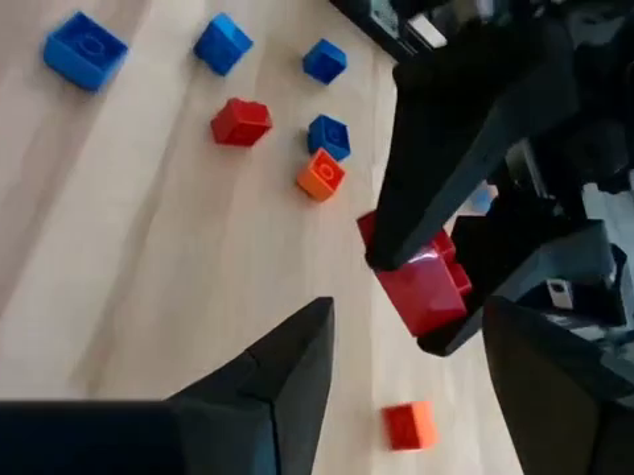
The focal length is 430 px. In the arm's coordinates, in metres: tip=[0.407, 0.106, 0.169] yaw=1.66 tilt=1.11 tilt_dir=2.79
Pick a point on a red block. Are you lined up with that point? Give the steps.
Red block: pixel (242, 123)
Going straight down, the gripper lands at: (162, 417)
Gap right in the picture ≈ -0.005 m, ignoring height (the point only appears right of the landing spot because of the viewpoint)
Gap up in the picture ≈ 0.189 m
Picture right, in the arm's axes = (cos(yaw), sin(yaw)) = (cos(1.66), sin(1.66)) = (-0.089, 0.996)
Picture up, in the arm's axes = (-sin(yaw), cos(yaw)) = (-0.996, -0.089)
Move = gap right × picture right + gap up × picture up = -0.005 × (-0.089, 0.996) + 0.189 × (-0.996, -0.089) = (-0.188, -0.022) m
Target = tip + move = (0.407, 0.106) + (-0.188, -0.022) = (0.219, 0.084) m
Length of the move = √((-0.188)² + (-0.022)²) = 0.189 m
Lined up (within 0.02 m)? 0.189 ≥ 0.02, so no
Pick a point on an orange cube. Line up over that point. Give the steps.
Orange cube: pixel (321, 177)
Going straight down, the gripper lands at: (162, 417)
Gap right in the picture ≈ 0.074 m
Gap up in the picture ≈ 0.193 m
Picture right, in the arm's axes = (cos(yaw), sin(yaw)) = (cos(1.66), sin(1.66)) = (-0.089, 0.996)
Picture up, in the arm's axes = (-sin(yaw), cos(yaw)) = (-0.996, -0.089)
Move = gap right × picture right + gap up × picture up = 0.074 × (-0.089, 0.996) + 0.193 × (-0.996, -0.089) = (-0.199, 0.057) m
Target = tip + move = (0.407, 0.106) + (-0.199, 0.057) = (0.208, 0.163) m
Length of the move = √((-0.199)² + 0.057²) = 0.207 m
Lined up to begin with (within 0.02 m)? 0.207 ≥ 0.02, so no
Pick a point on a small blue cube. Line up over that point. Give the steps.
Small blue cube: pixel (83, 50)
Going straight down, the gripper lands at: (162, 417)
Gap right in the picture ≈ -0.102 m
Gap up in the picture ≈ 0.180 m
Picture right, in the arm's axes = (cos(yaw), sin(yaw)) = (cos(1.66), sin(1.66)) = (-0.089, 0.996)
Picture up, in the arm's axes = (-sin(yaw), cos(yaw)) = (-0.996, -0.089)
Move = gap right × picture right + gap up × picture up = -0.102 × (-0.089, 0.996) + 0.180 × (-0.996, -0.089) = (-0.170, -0.118) m
Target = tip + move = (0.407, 0.106) + (-0.170, -0.118) = (0.237, -0.012) m
Length of the move = √((-0.170)² + (-0.118)²) = 0.207 m
Lined up to begin with (within 0.02 m)? 0.207 ≥ 0.02, so no
